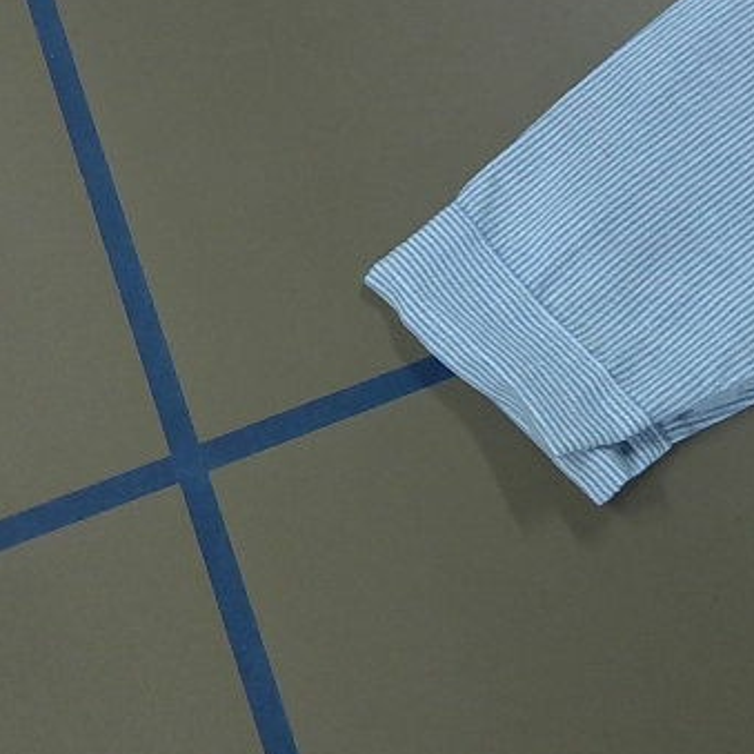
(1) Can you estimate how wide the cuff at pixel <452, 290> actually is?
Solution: Approximately 3.6 centimeters.
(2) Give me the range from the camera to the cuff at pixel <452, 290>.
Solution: Approximately 36.0 centimeters.
